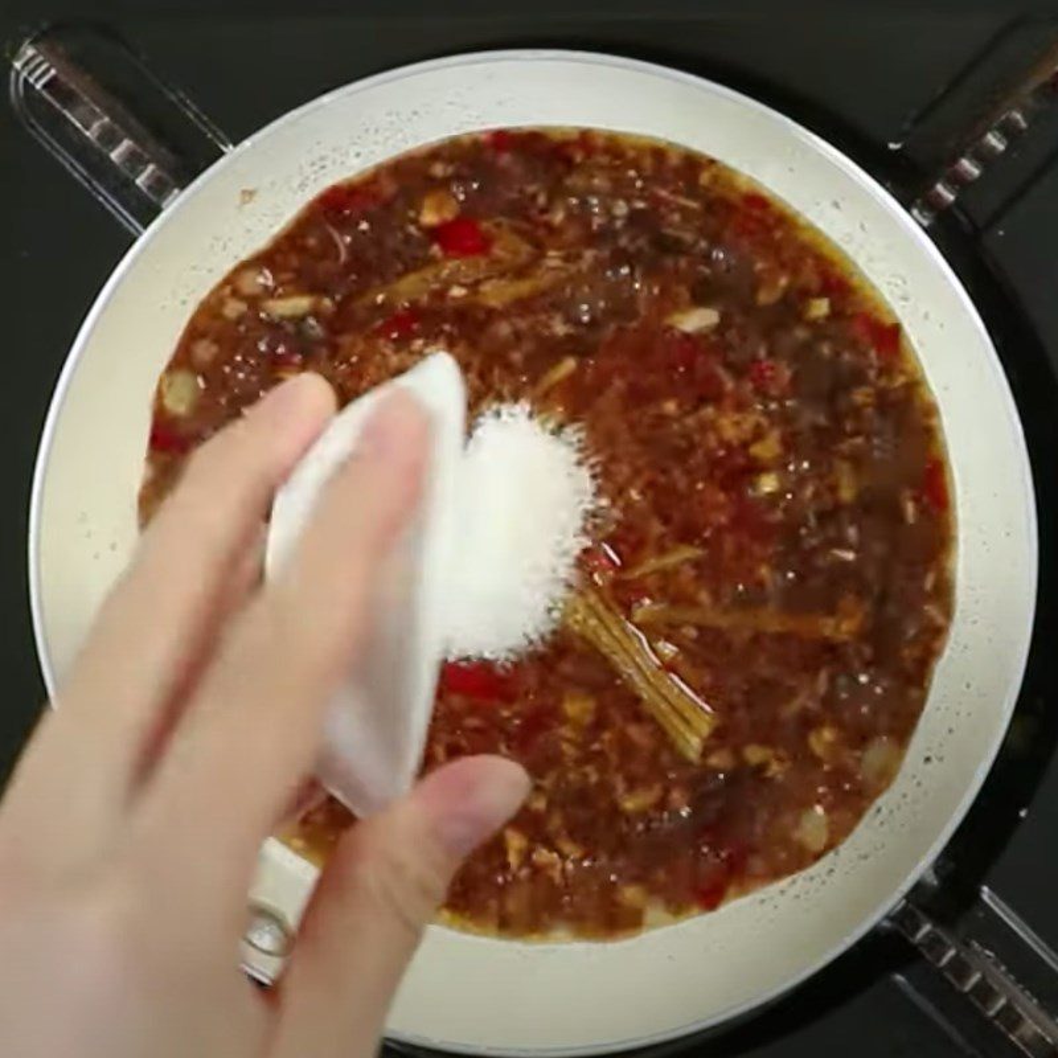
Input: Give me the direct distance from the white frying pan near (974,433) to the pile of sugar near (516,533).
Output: 12.9 centimeters
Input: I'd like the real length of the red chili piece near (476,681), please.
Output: 2.1 centimeters
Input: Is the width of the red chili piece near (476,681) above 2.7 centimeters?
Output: no
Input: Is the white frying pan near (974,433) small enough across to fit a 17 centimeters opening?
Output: no
